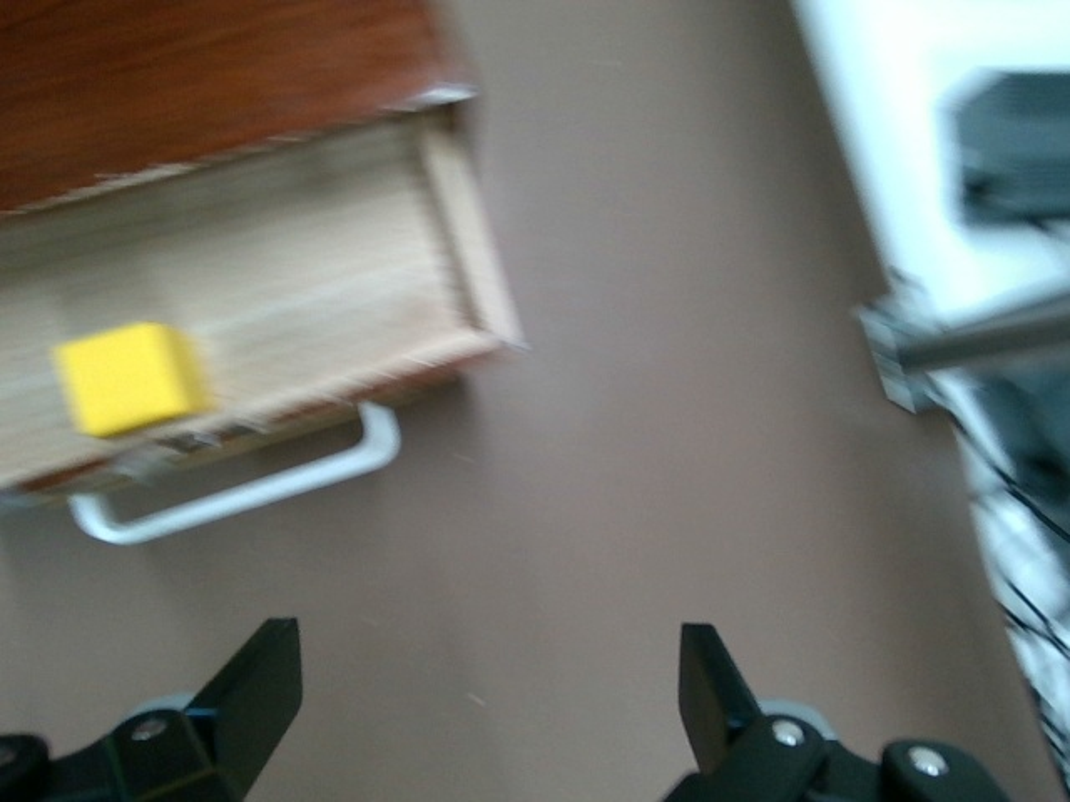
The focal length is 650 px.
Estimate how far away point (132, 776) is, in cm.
9.5
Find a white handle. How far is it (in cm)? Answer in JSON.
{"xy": [380, 441], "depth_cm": 36.5}
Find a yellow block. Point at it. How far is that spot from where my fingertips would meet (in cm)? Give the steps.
Where the fingertips would meet: at (496, 639), depth ≈ 16.4 cm
Yellow block: at (131, 376), depth ≈ 31.4 cm
Forward = object depth - fingertip depth = 31.4 - 16.4 = 15.0 cm
Right of the fingertips ≈ -18.9 cm
Down from the fingertips ≈ -7.3 cm
Straight-line distance = sqrt(forward^2 + right^2 + down^2) = sqrt(15.0^2 + (-18.9)^2 + (-7.3)^2) = 25.2 cm
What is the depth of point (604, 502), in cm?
52.8
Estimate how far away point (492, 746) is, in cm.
50.4
